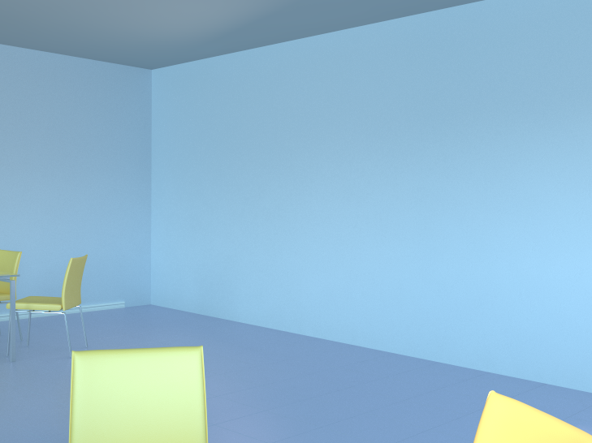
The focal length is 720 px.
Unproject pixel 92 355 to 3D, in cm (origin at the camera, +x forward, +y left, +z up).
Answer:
(186, 53, -35)

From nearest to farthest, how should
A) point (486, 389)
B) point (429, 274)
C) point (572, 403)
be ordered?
point (572, 403), point (486, 389), point (429, 274)

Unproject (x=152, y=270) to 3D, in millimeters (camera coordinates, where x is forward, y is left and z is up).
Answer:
(7650, 1536, -525)

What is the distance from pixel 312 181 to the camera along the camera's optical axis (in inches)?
232

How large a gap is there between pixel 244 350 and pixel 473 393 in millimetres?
1789

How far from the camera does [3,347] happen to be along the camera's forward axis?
5.29m

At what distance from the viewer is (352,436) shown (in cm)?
337

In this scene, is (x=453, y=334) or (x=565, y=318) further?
(x=453, y=334)

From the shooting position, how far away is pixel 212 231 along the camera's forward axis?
6.88 m

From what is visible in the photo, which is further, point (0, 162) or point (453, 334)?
point (0, 162)

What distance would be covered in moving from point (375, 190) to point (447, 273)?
87 centimetres

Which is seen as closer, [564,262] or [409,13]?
[564,262]

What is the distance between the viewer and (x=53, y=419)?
357 cm

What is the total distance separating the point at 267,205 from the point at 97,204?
1.95 meters

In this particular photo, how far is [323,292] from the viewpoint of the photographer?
229 inches

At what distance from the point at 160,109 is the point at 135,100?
27 cm

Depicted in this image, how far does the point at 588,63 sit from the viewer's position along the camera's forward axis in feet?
14.6

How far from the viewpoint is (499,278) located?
468cm

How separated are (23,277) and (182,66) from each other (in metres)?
2.58

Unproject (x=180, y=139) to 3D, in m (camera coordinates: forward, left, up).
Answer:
(7.25, 1.16, 0.83)

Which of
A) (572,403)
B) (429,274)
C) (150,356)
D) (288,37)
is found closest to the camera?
(150,356)

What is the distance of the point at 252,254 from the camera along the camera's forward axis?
646 centimetres

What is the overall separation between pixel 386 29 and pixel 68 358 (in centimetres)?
337
